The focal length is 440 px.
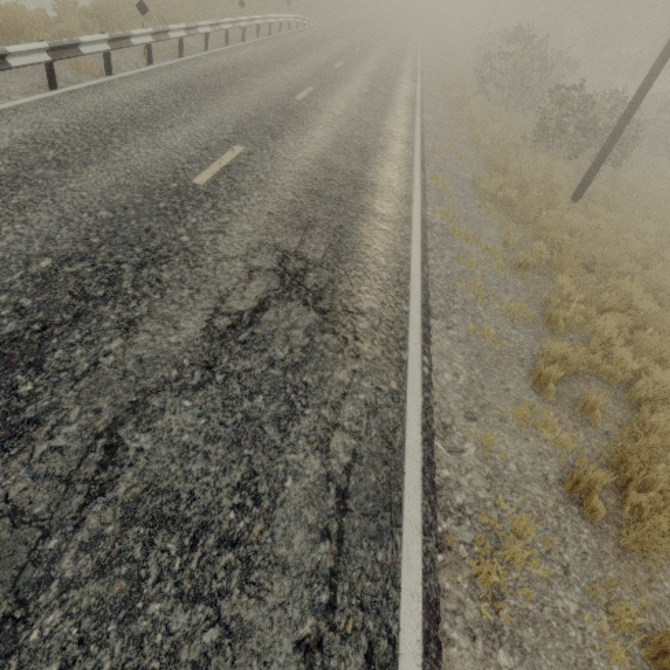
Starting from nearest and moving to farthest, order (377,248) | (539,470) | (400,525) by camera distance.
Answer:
(400,525) → (539,470) → (377,248)

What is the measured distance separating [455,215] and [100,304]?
300 inches

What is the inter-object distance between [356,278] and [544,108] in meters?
14.5

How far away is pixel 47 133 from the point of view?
24.6 ft

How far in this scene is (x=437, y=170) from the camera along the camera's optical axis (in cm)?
1218

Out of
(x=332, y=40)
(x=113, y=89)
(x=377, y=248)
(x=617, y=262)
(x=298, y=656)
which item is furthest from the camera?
(x=332, y=40)

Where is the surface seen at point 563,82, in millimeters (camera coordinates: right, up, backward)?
(13550, 14724, -26236)

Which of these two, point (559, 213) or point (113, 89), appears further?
point (559, 213)

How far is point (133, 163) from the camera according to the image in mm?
7276

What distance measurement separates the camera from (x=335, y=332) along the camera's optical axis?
513 centimetres

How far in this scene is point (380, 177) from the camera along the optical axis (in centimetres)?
988

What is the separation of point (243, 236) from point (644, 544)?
5842 mm

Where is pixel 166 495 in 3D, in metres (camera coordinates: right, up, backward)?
(-1.19, -1.15, -3.13)

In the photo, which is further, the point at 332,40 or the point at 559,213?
the point at 332,40

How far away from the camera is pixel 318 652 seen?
2.56 m

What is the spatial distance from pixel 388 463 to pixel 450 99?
2210 cm

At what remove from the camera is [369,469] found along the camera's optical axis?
12.3 ft

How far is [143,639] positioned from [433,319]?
4.89 metres

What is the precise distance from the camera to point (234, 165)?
8196mm

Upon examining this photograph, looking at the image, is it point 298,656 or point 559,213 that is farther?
point 559,213

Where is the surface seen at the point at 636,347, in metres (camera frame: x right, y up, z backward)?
(4.95, -0.21, -6.84)

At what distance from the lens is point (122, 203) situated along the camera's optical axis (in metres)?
6.21
